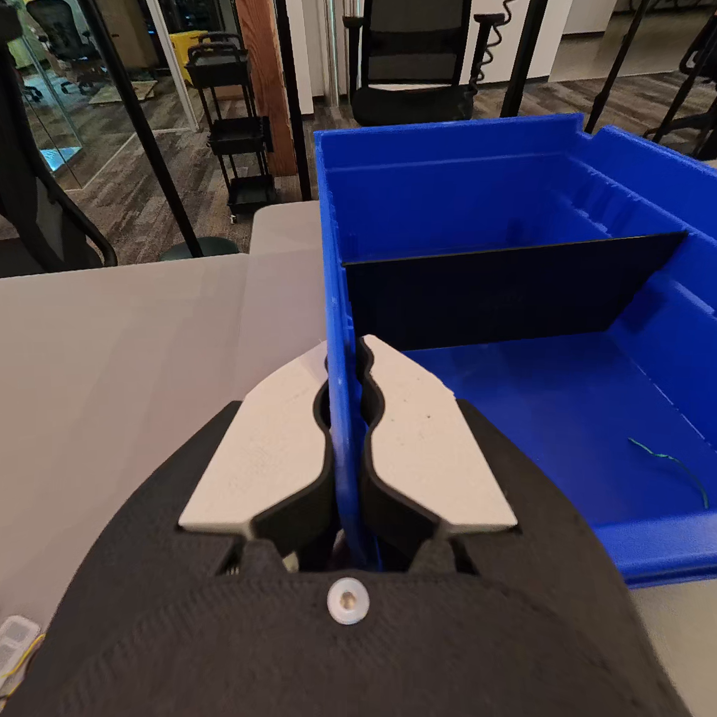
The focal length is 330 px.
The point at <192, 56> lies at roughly one hundred fifty-one centimetres from the camera.
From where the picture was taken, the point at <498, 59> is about three hundred sixty-nine centimetres away.
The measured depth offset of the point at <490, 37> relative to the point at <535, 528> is three hundred forty-eight centimetres.
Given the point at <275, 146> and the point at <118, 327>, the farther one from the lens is the point at <275, 146>.
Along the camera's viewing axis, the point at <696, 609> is fifteen centimetres out.
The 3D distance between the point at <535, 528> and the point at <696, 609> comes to seventeen centimetres.
